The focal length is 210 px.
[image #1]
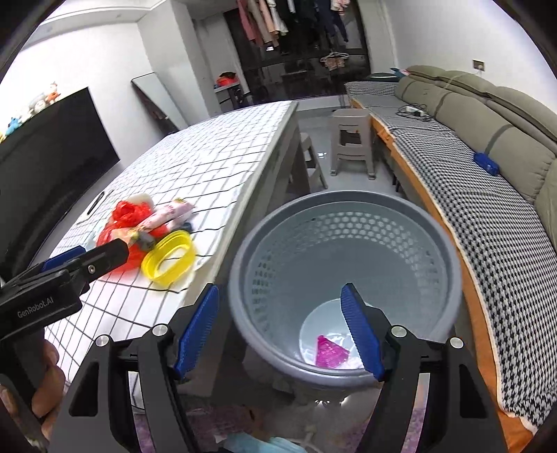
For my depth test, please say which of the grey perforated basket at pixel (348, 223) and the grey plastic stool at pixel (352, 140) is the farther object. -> grey plastic stool
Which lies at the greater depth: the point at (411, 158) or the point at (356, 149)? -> point at (356, 149)
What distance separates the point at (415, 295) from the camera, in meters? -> 0.253
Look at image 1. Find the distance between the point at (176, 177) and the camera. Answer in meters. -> 0.458
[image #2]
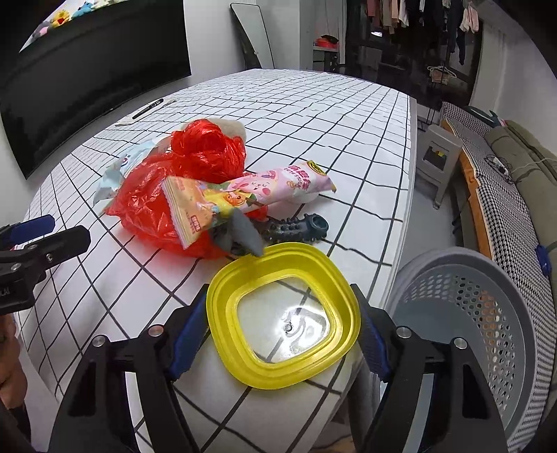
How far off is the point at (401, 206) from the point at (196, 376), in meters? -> 0.207
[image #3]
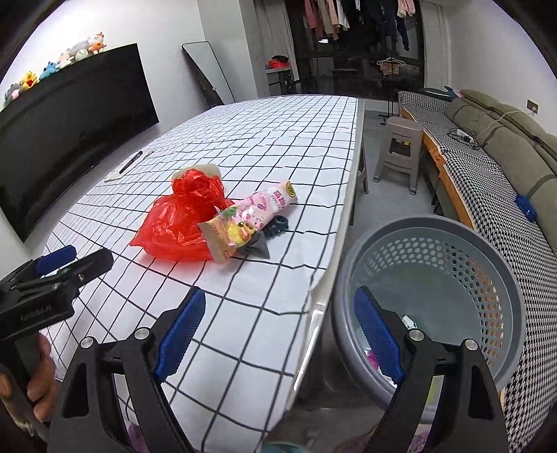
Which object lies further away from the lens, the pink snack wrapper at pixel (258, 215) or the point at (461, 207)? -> point at (461, 207)
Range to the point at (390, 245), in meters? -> 0.278
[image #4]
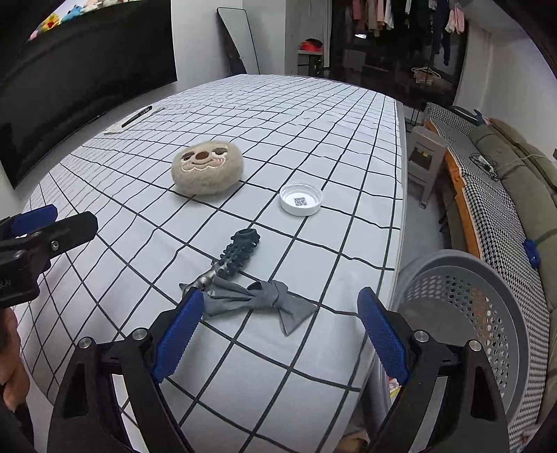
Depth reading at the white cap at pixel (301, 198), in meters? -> 0.207
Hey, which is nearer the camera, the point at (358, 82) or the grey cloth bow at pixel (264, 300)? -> grey cloth bow at pixel (264, 300)
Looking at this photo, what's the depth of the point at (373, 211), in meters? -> 0.197
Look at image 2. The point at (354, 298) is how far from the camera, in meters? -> 0.101
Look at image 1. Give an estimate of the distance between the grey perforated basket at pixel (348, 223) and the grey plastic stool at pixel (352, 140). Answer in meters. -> 1.440
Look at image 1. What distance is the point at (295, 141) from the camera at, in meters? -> 0.813
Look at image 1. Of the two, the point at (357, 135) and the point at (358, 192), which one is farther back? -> point at (357, 135)
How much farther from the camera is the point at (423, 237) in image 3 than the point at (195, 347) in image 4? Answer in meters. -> 0.152
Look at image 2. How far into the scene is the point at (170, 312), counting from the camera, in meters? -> 0.122
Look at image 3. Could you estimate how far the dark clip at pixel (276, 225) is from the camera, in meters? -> 0.227
